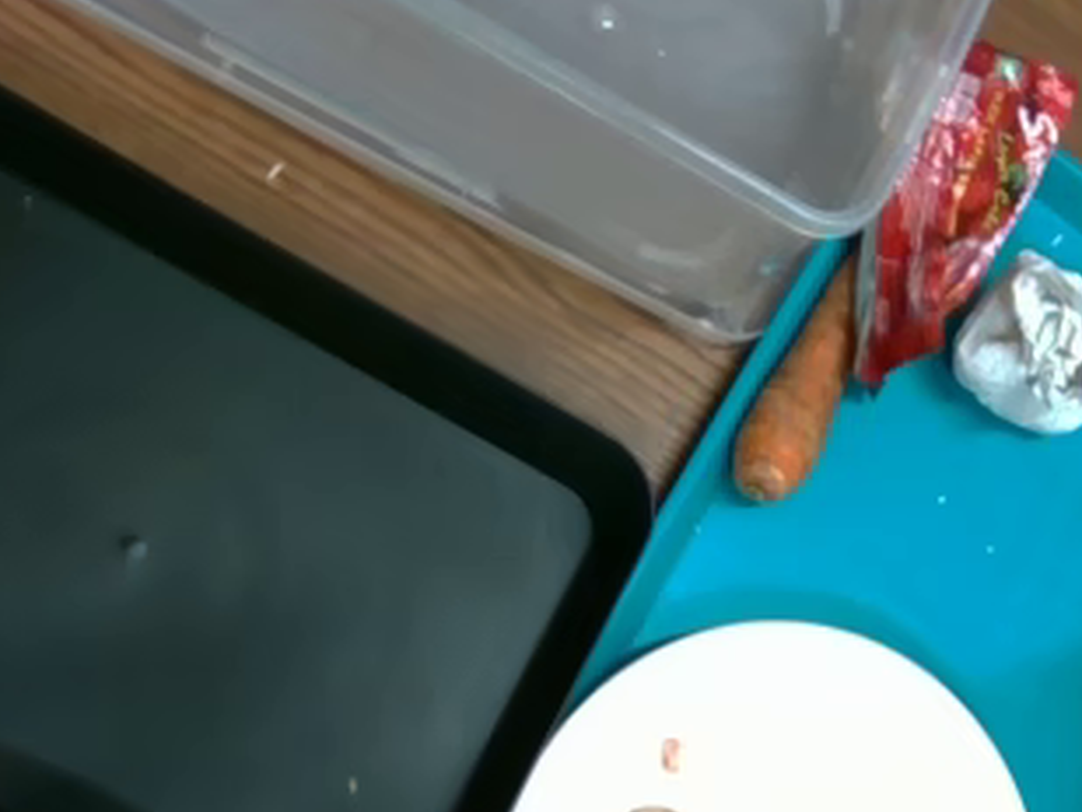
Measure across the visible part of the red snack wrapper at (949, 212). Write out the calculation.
Real span ≈ 12.9 cm
Endpoints: (858, 372), (1034, 66)
Apparent span = √((1034 − 858)² + (372 − 66)²) = 353 px
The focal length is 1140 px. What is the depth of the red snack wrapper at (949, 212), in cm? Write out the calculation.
Depth = focal length × real span ÷ apparent span = 1140 × 12.9 ÷ 353 = 41.7 cm
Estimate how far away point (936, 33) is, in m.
0.337
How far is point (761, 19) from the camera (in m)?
0.423
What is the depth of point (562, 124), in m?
0.321
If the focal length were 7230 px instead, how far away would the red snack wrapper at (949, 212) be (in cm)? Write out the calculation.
Depth = focal length × real span ÷ apparent span = 7230 × 12.9 ÷ 353 = 264.2 cm
